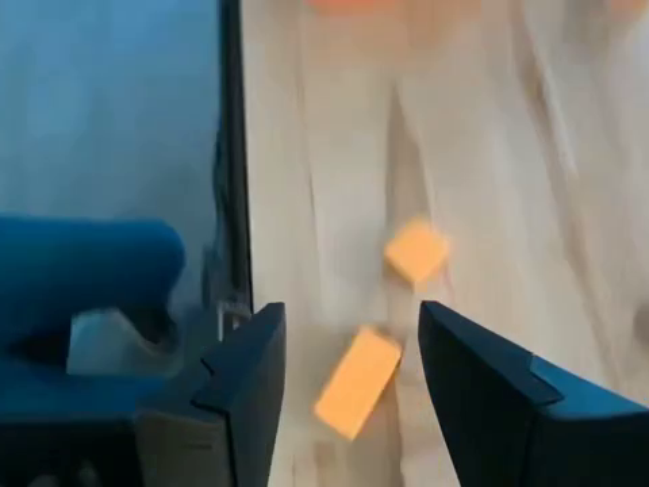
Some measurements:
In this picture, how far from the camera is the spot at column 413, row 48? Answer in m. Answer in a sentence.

Looking through the camera, the spot at column 413, row 48 is about 0.343 metres away.

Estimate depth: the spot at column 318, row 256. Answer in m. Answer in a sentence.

Looking through the camera, the spot at column 318, row 256 is about 0.315 metres away.

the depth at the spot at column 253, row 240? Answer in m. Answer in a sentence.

In camera coordinates, the spot at column 253, row 240 has a depth of 0.328 metres.

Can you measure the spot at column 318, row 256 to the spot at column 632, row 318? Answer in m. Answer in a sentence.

distance from the spot at column 318, row 256 to the spot at column 632, row 318 is roughly 0.201 metres

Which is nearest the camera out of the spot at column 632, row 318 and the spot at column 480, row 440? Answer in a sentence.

Between the spot at column 632, row 318 and the spot at column 480, row 440, the one that comes first in depth is the spot at column 480, row 440.

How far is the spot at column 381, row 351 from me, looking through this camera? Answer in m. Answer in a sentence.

In camera coordinates, the spot at column 381, row 351 has a depth of 0.270 metres.

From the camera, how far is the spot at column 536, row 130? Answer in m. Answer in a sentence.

Relative to the camera, the spot at column 536, row 130 sits at a depth of 0.308 metres.

